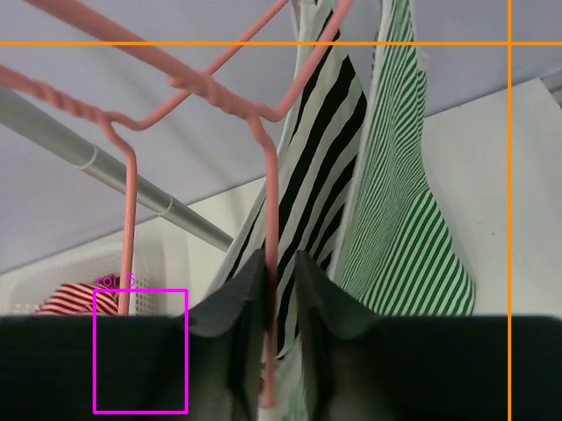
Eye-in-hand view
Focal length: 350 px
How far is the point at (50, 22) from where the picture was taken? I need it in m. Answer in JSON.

{"result_m": 0.299}

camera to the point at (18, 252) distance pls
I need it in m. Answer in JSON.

{"result_m": 0.671}

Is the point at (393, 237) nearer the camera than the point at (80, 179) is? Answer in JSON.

{"result": true}

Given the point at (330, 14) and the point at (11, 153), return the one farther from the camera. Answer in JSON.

{"result": "point at (11, 153)"}

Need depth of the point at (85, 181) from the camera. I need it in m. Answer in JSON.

{"result_m": 0.515}

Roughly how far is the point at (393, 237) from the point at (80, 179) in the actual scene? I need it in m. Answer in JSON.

{"result_m": 0.451}

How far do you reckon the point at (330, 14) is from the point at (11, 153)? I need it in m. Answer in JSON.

{"result_m": 0.434}

